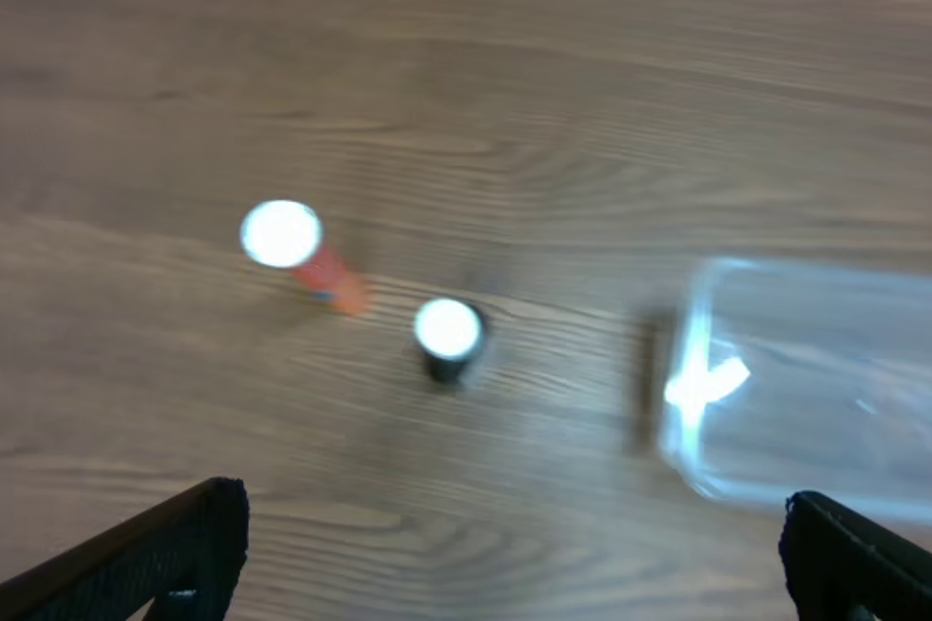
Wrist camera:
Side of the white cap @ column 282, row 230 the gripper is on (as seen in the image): right
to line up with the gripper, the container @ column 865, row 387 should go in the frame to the left.
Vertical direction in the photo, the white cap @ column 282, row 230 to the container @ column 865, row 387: down.
